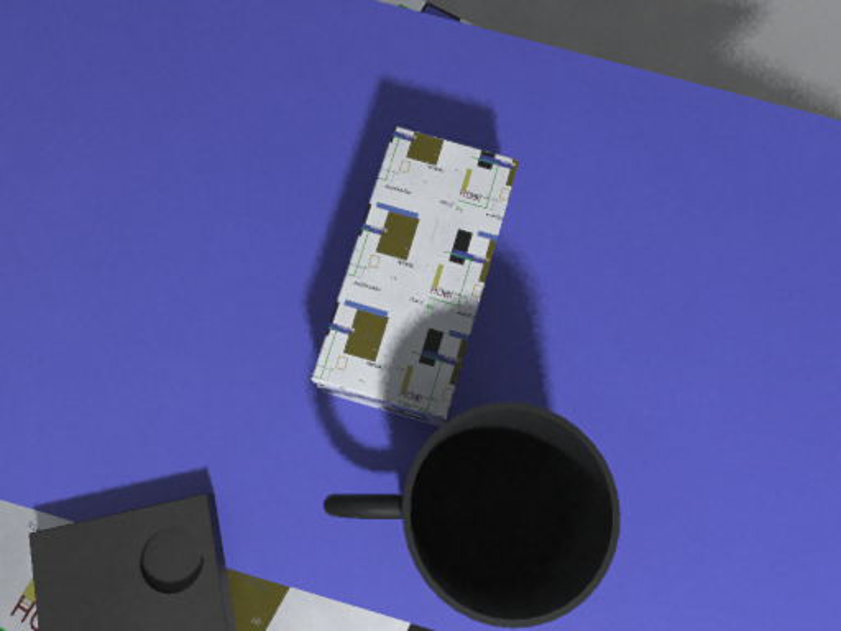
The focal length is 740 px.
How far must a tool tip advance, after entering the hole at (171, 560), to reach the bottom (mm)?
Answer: 6 millimeters
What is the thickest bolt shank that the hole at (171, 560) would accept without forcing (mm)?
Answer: 33 millimeters
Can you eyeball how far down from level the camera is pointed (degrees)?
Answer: 77 degrees
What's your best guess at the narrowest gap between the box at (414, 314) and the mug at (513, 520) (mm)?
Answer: 4 millimeters
